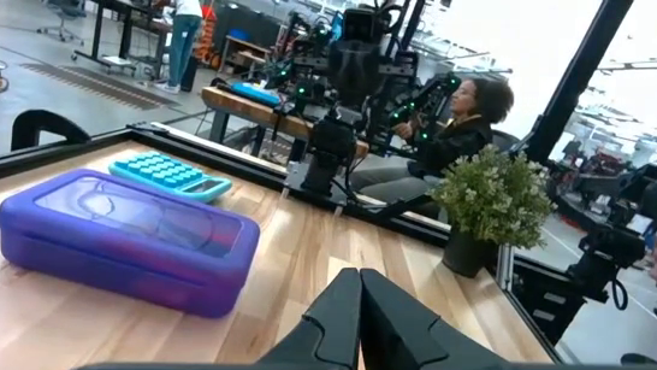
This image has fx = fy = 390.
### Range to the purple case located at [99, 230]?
0.348 m

